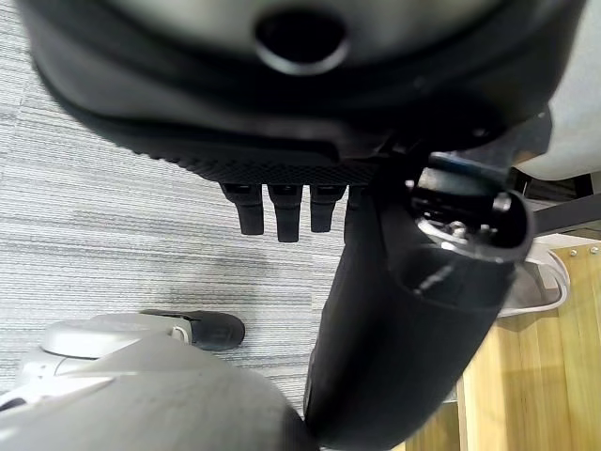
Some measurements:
[request] Tell me if the spot at pixel (401, 311) is farther away than the spot at pixel (50, 150). (Y/N)
[reply] N
[request] The spot at pixel (558, 378) — depth (mm)? Just the number.
[reply] 442
[request] Please compare the spot at pixel (203, 370) and the spot at pixel (1, 254) and say which is nearer to the camera.
[reply] spot at pixel (203, 370)
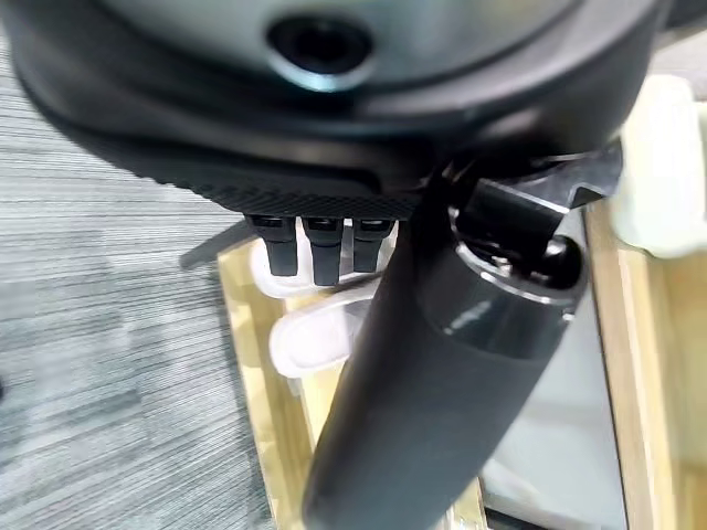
[request] Tell me if the spot at pixel (67, 22) is farther away than the spot at pixel (286, 224). (Y/N)
[reply] N
[request] The spot at pixel (366, 399) — depth (mm)? Just the number.
[reply] 79
[request] Please compare the spot at pixel (444, 320) and the spot at pixel (263, 513) and say which is nearer to the camera.
[reply] spot at pixel (444, 320)
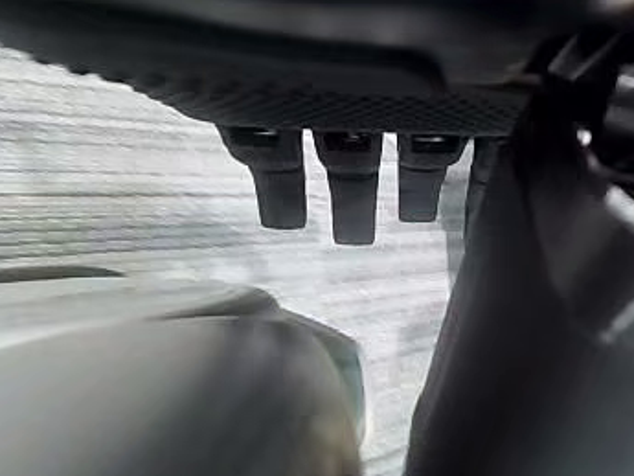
[request] Tell me if the spot at pixel (250, 467) is farther away than the spot at pixel (59, 201). (Y/N)
[reply] N
[request] The spot at pixel (543, 232) — depth (mm)? Just the number.
[reply] 59
[request] Please compare the spot at pixel (484, 140) and the spot at pixel (629, 175) and say which is nearer to the camera.
[reply] spot at pixel (629, 175)
